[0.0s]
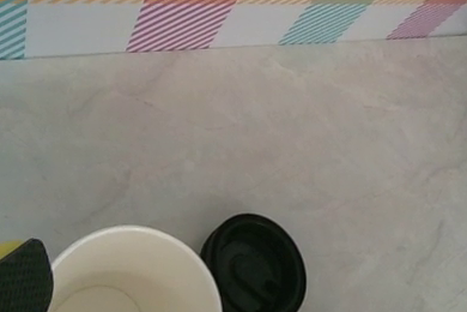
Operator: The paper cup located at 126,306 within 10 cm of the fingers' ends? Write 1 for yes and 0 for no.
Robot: 0
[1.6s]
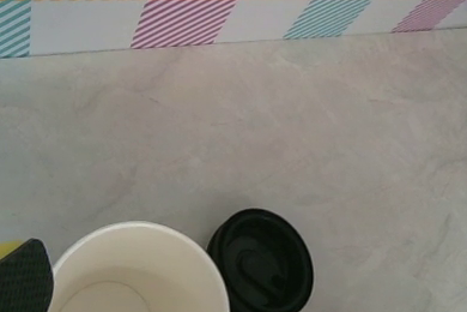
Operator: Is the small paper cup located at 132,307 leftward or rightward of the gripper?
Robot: left
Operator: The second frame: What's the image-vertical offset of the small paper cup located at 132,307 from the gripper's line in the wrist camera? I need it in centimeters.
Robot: 19.2 cm down
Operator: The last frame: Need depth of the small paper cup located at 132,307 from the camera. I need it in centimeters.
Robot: 30.6 cm
